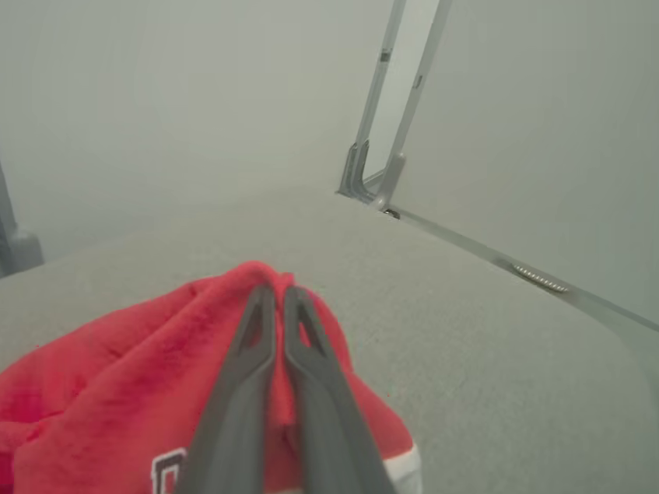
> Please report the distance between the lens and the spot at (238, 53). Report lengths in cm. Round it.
72 centimetres
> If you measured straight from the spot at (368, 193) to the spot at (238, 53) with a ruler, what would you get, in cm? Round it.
74 centimetres
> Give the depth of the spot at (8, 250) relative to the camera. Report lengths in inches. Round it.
21 inches
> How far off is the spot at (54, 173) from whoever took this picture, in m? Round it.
0.54 metres
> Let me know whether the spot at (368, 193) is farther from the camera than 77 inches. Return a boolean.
false
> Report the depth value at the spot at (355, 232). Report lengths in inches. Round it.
19 inches
